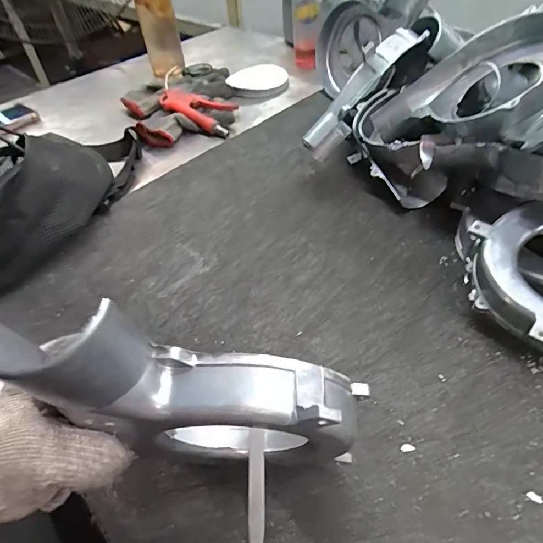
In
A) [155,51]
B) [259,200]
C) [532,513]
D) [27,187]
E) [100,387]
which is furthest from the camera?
[155,51]

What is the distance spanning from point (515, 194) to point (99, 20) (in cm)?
140.0

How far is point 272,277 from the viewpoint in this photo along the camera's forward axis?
41.0 centimetres

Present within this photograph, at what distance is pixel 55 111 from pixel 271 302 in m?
0.655

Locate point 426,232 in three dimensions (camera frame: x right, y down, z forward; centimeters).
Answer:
(17.4, -4.3, 43.9)

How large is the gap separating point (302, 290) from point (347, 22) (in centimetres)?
50.8

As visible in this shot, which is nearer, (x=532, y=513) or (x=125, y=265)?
(x=532, y=513)

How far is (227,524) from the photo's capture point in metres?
0.262

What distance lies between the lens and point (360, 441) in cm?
29.1

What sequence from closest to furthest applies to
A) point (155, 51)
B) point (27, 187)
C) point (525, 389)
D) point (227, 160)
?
point (525, 389)
point (27, 187)
point (227, 160)
point (155, 51)

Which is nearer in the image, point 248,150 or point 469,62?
point 469,62

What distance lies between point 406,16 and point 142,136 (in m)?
0.423

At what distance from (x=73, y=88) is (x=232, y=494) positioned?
2.821ft

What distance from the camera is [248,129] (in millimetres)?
626

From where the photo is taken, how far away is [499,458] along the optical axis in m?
0.276

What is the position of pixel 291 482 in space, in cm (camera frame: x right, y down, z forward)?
(1.4, 14.8, 27.5)

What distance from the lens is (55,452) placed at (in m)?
0.185

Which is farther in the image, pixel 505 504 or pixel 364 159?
pixel 364 159

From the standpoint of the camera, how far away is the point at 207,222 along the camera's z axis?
482mm

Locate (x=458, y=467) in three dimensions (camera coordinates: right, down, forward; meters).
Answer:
(0.131, 0.137, 0.273)

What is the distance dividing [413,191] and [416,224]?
56 mm

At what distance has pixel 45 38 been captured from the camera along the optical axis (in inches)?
46.95

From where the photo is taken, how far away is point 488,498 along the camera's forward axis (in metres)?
0.260
